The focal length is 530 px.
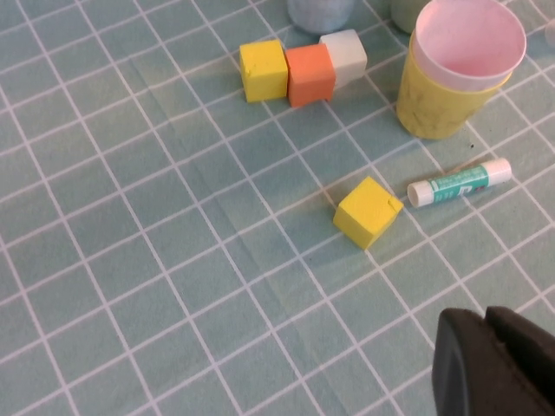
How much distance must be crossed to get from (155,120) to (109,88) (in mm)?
54

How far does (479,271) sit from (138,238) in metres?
0.27

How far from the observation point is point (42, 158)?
0.44 metres

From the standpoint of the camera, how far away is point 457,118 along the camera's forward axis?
41.3cm

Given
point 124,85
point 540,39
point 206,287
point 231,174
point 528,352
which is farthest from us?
point 540,39

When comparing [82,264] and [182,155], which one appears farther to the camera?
[182,155]

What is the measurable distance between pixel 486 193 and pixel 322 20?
207mm

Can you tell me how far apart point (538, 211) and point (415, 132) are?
0.12 m

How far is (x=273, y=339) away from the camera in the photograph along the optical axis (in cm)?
38.4

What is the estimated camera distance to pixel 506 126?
0.46 m

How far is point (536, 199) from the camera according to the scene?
1.433ft

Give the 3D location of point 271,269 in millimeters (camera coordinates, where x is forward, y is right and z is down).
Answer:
(404, -5, 42)

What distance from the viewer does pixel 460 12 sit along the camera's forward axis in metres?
0.40

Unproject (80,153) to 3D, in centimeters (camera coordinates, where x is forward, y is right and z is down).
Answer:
(43.9, -16.4, -5.0)

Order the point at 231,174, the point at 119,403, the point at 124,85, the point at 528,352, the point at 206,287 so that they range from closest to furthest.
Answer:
1. the point at 528,352
2. the point at 119,403
3. the point at 206,287
4. the point at 231,174
5. the point at 124,85

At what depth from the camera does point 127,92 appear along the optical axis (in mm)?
464

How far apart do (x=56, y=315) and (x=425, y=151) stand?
31.9 cm

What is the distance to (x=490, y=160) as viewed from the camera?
0.43 meters

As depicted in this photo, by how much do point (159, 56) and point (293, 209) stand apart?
0.630 feet

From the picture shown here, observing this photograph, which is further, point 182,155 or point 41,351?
point 182,155

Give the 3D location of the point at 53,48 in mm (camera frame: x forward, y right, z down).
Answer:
(481, -204, -150)

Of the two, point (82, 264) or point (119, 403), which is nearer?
point (119, 403)

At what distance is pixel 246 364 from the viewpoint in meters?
0.38
